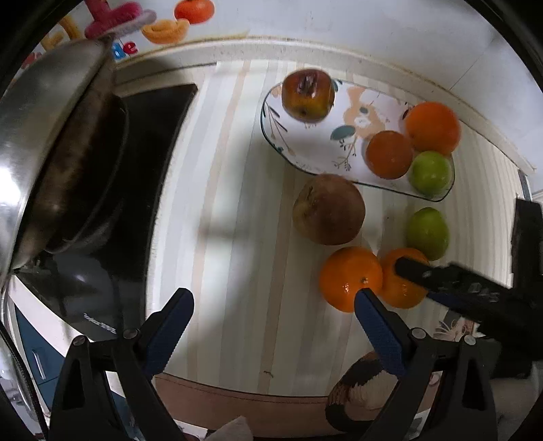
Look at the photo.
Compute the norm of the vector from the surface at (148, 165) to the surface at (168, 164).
3.0 centimetres
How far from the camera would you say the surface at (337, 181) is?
16.2 centimetres
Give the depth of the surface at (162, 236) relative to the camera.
21.3 centimetres
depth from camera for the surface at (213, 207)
21.8 centimetres
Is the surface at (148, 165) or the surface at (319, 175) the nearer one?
The surface at (319, 175)
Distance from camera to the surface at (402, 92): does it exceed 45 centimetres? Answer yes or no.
No
